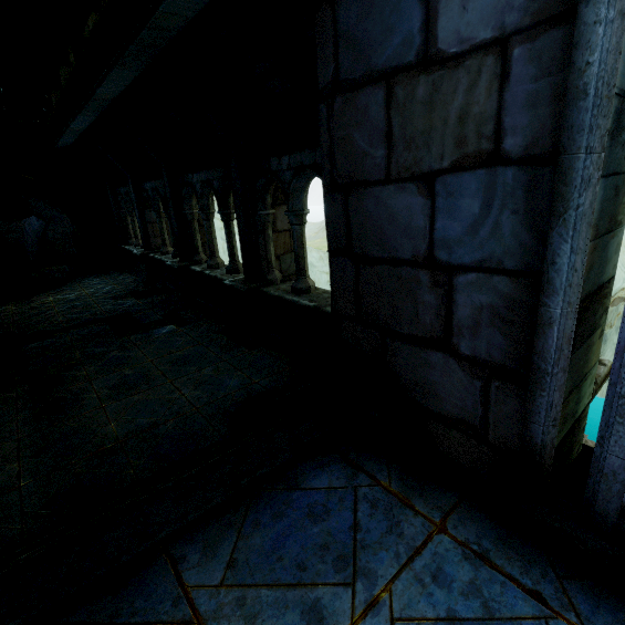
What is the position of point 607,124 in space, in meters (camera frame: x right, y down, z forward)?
(1.00, -0.64, 1.15)

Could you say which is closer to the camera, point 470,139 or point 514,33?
point 514,33

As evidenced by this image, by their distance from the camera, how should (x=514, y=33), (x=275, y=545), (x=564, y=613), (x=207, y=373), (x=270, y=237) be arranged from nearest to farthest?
(x=514, y=33), (x=564, y=613), (x=275, y=545), (x=207, y=373), (x=270, y=237)

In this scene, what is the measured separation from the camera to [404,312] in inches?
79.6

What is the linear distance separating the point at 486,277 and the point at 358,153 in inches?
39.0

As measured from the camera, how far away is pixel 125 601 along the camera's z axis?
1601 millimetres

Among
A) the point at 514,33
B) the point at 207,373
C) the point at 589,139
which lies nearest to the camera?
the point at 589,139

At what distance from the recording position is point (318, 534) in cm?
181

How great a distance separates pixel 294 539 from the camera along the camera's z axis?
1795 mm

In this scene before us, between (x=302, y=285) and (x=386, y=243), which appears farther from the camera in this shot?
(x=302, y=285)

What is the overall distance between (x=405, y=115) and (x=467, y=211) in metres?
0.57

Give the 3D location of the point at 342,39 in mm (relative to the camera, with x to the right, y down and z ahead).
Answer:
(160, -1458, 1847)

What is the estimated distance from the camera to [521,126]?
132 centimetres

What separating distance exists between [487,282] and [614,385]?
616 millimetres

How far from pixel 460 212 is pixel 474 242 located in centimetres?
15

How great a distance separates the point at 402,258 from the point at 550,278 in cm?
73

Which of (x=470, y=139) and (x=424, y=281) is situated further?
(x=424, y=281)

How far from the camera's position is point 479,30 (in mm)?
1344

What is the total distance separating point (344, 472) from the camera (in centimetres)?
217

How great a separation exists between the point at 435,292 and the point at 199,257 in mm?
7882

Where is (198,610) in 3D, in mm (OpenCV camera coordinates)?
(-477, 1249, 1537)

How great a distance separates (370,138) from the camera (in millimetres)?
1885

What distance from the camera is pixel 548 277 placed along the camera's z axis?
138cm
